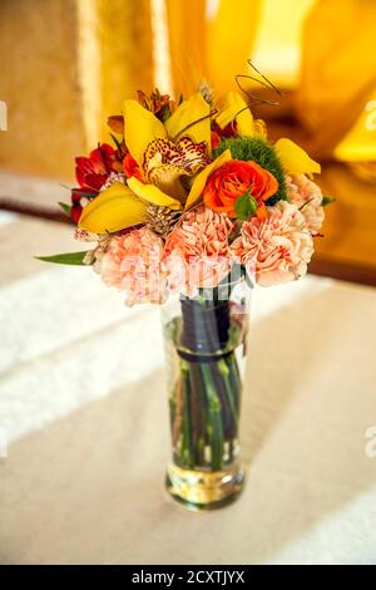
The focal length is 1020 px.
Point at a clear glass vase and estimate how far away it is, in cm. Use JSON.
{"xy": [204, 393], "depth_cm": 84.2}
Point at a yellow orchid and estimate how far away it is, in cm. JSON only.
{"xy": [158, 166], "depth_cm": 72.6}
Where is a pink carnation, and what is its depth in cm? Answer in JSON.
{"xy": [198, 250], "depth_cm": 71.7}
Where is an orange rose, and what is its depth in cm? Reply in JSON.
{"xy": [238, 186], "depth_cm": 70.4}
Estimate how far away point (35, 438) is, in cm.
97.3
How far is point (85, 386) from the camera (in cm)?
105.1
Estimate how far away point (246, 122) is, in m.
0.759
